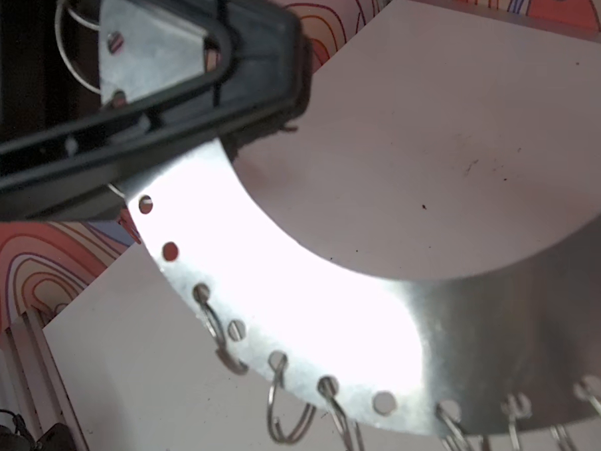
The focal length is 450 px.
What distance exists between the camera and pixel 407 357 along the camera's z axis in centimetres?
8.2

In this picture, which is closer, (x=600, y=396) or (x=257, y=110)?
(x=600, y=396)

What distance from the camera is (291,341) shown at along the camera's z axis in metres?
0.090

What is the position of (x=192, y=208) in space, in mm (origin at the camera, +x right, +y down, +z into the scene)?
(-24, -3, 98)

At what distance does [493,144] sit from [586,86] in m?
0.114

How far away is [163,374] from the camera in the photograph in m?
0.476

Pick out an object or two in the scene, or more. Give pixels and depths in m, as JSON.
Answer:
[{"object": "disc", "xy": [297, 323], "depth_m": 0.089}]

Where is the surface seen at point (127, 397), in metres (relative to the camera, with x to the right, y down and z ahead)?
(-0.194, 0.181, 0.474)

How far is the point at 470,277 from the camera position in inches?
3.12

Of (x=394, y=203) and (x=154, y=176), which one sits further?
(x=394, y=203)

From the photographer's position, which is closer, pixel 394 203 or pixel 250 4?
pixel 250 4

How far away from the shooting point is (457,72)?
1.984ft

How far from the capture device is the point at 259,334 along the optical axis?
0.302 ft

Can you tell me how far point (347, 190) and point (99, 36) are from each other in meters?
0.450

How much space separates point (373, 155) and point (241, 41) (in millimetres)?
488

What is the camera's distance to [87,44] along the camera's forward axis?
109mm

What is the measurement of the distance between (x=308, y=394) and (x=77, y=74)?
0.086 meters

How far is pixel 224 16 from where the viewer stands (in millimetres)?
92
